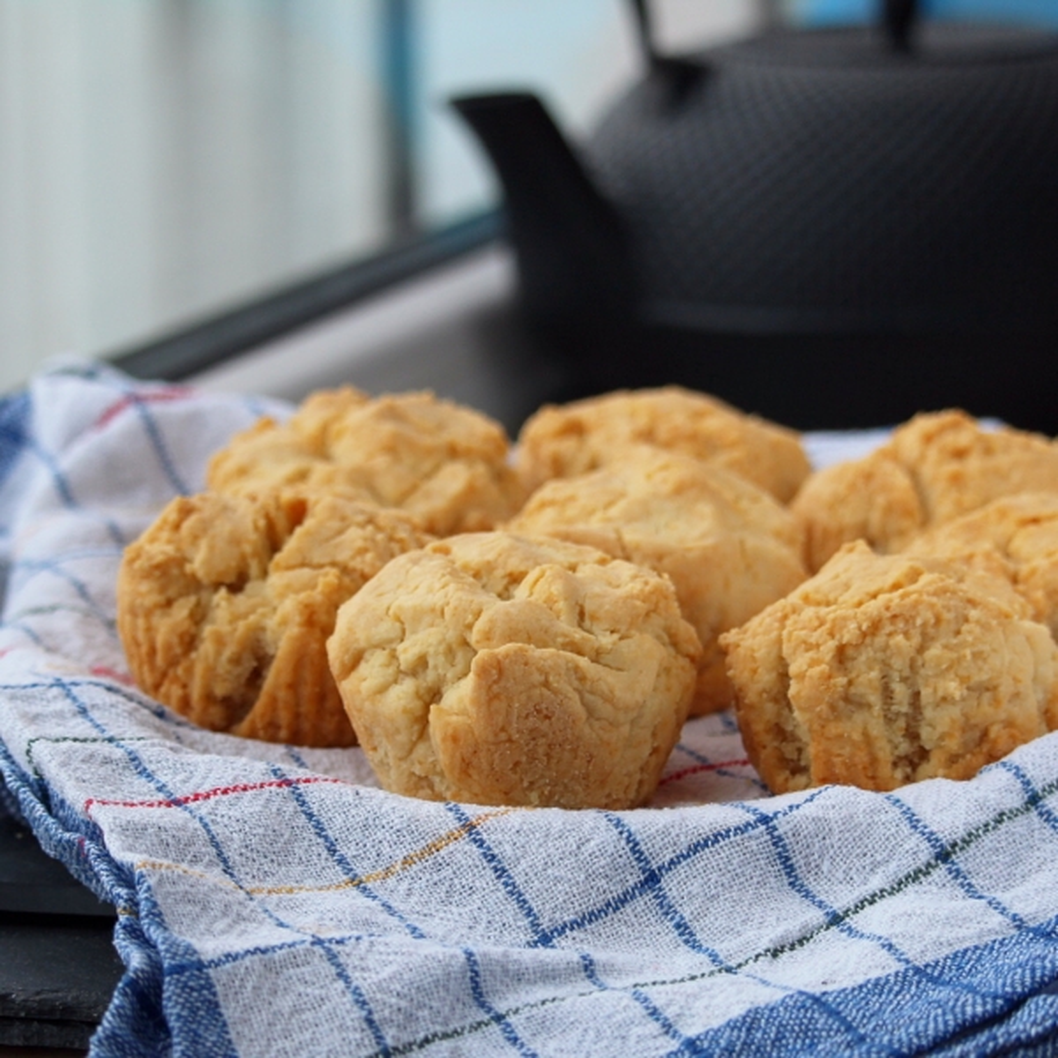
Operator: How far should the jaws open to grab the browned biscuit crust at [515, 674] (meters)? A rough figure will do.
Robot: 0.07 meters.
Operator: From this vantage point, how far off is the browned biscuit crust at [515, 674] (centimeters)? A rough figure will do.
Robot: 47 centimeters.
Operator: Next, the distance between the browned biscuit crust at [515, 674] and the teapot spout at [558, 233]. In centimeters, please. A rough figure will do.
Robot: 25 centimeters.
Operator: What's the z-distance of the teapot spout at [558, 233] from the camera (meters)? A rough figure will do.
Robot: 0.69 meters.
